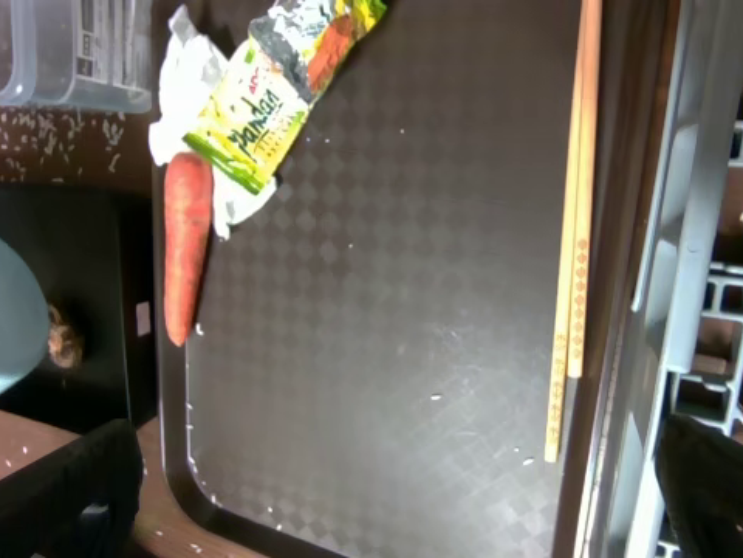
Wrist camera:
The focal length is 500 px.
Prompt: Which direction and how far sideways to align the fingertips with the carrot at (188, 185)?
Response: Estimate: 13.6 cm left.

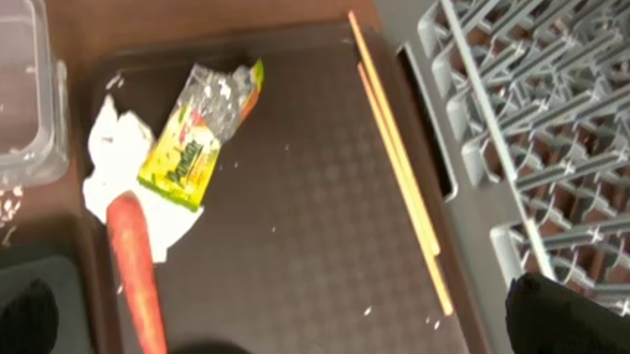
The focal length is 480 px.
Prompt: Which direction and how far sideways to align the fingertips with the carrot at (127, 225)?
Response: Estimate: 11.7 cm left.

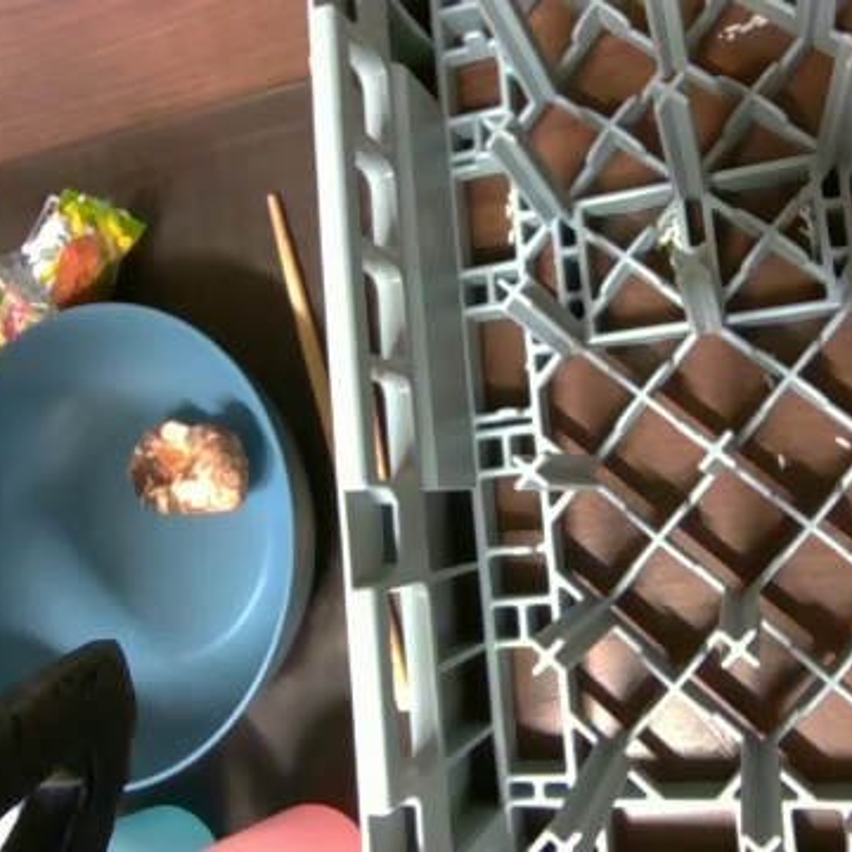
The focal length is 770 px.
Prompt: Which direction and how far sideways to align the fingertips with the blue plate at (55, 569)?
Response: Estimate: 23.2 cm left.

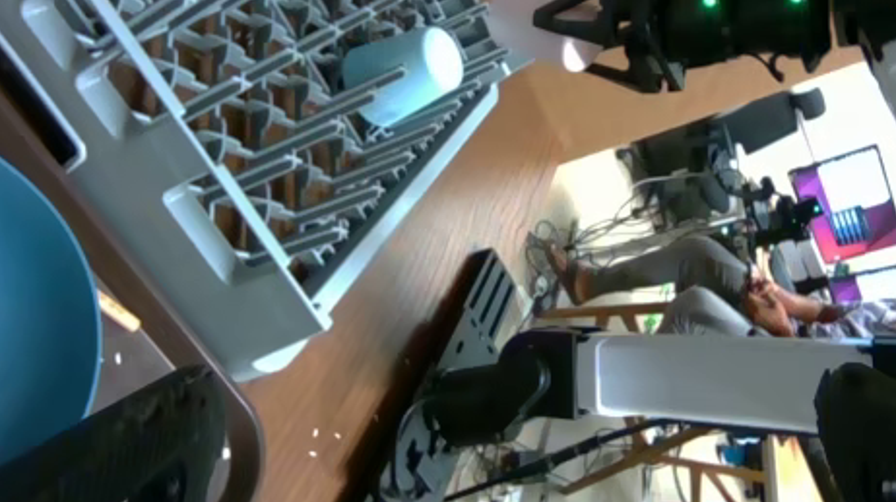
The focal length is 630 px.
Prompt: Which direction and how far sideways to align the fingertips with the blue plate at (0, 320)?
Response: Estimate: 24.3 cm left.

